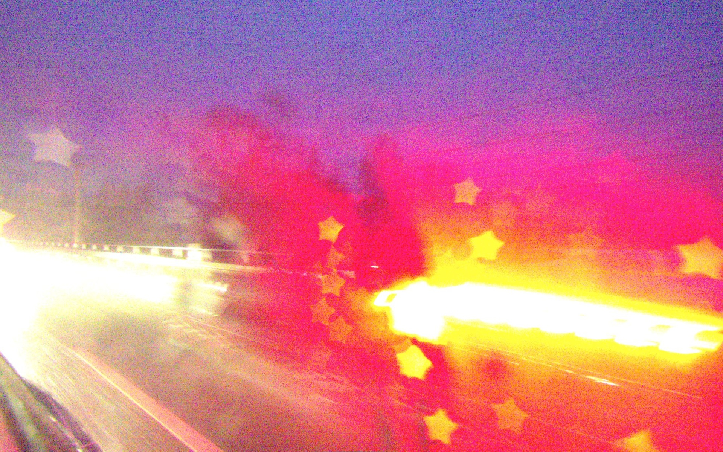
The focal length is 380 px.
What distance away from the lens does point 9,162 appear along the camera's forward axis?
321 cm

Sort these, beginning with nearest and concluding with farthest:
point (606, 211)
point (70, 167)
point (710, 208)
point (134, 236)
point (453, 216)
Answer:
1. point (710, 208)
2. point (606, 211)
3. point (453, 216)
4. point (70, 167)
5. point (134, 236)

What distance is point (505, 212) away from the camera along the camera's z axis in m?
2.41

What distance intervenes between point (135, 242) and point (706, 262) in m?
77.2

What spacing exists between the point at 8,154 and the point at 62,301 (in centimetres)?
681

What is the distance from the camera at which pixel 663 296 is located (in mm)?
1785

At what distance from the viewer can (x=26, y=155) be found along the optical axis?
10.1 ft

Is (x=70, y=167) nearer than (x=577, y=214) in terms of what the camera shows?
No

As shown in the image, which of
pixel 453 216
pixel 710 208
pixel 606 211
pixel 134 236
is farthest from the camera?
pixel 134 236

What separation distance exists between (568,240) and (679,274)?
19.3 inches

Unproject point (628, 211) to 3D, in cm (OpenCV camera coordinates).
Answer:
(147, -7, 203)

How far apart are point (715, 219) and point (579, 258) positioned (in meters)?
0.58

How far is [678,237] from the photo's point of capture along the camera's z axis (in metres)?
1.81

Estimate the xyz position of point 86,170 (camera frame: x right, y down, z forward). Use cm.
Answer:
(-2170, -421, 3026)

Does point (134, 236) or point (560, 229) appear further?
point (134, 236)

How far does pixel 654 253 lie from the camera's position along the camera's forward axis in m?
1.85

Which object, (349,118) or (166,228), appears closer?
(349,118)

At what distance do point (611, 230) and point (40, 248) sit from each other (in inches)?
1821

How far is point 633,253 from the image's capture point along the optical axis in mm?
1900

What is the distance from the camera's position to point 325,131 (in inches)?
90.4

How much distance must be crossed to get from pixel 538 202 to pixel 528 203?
0.06 m

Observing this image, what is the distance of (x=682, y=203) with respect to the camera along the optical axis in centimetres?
195

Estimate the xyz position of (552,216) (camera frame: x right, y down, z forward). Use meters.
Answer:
(1.16, -0.05, 2.21)
